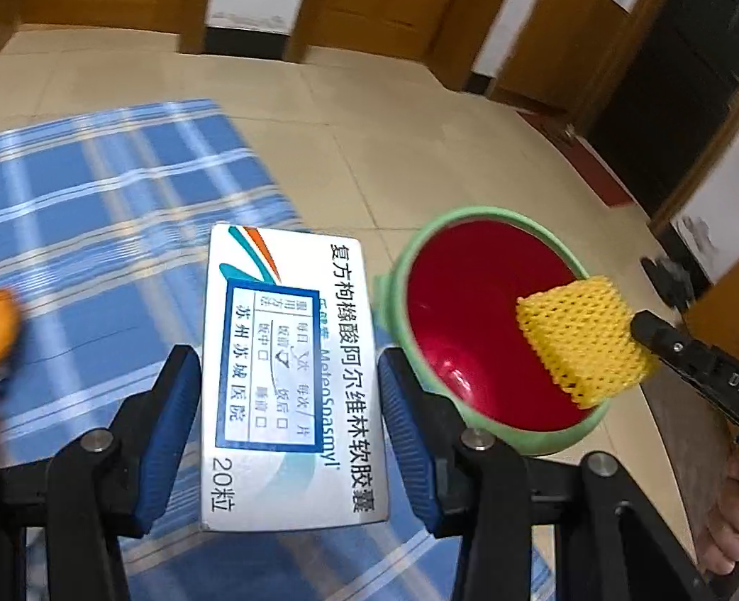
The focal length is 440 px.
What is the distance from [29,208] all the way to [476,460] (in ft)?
0.999

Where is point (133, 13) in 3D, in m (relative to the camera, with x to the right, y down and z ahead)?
(-0.966, -1.213, 1.355)

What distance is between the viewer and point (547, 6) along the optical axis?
174.0 centimetres

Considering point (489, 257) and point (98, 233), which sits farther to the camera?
point (489, 257)

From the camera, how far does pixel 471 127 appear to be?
1.857 m

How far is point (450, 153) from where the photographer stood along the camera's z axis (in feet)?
5.316

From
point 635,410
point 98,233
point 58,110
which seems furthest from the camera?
point 635,410

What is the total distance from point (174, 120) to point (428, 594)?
40.1 centimetres

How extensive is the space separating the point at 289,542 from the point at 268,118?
1381mm

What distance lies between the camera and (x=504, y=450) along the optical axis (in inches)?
3.22

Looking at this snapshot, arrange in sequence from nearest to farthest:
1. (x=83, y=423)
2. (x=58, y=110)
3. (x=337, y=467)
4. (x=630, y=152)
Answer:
1. (x=337, y=467)
2. (x=83, y=423)
3. (x=58, y=110)
4. (x=630, y=152)

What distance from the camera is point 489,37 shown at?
185.9 cm

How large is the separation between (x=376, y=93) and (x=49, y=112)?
4.261 ft

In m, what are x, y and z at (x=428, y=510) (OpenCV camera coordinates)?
(0.013, 0.041, 0.077)

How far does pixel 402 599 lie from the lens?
0.620 ft

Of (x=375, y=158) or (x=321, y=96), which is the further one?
(x=321, y=96)

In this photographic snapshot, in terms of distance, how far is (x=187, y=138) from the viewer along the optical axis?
0.324 metres

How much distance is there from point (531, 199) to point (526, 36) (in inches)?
39.21

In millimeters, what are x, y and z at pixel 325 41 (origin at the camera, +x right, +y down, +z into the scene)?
(-175, -1229, 1820)

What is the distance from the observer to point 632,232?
75.78 inches

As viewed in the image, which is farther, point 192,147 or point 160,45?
point 160,45

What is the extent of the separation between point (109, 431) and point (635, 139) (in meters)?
2.886

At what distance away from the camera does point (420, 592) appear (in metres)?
0.194
